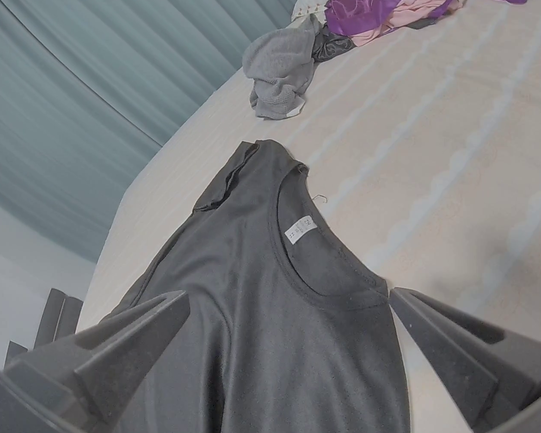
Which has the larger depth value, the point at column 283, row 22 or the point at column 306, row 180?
The point at column 283, row 22

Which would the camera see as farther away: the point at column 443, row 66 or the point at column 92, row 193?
The point at column 92, row 193

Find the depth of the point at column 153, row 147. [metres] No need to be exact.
1.51m

